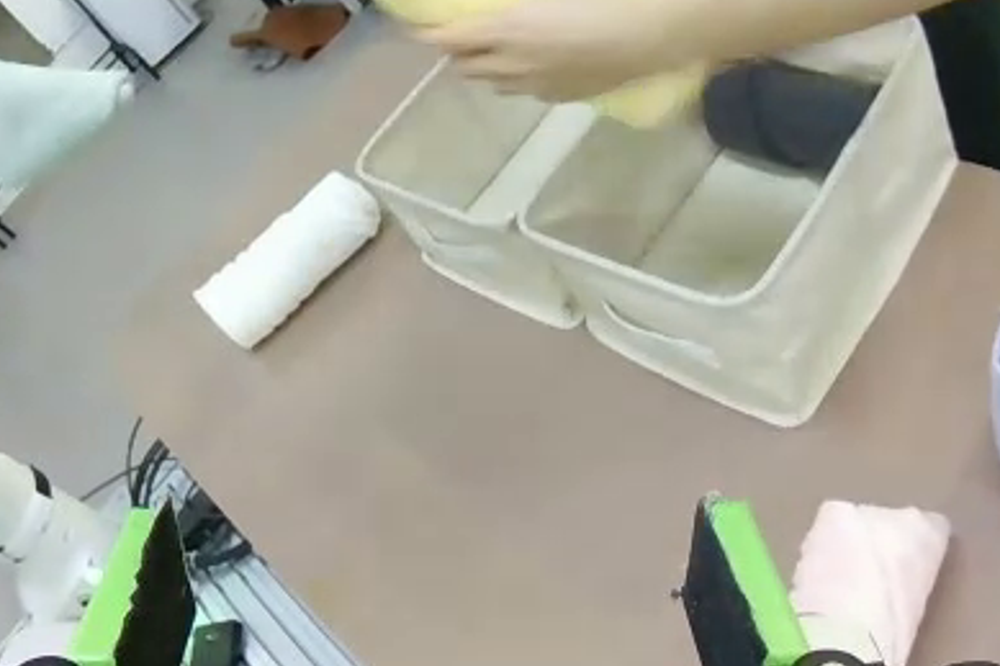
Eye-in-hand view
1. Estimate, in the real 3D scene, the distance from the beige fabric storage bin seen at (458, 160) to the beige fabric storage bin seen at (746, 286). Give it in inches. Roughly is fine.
13
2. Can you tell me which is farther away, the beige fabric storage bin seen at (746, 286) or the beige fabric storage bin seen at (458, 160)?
beige fabric storage bin seen at (458, 160)
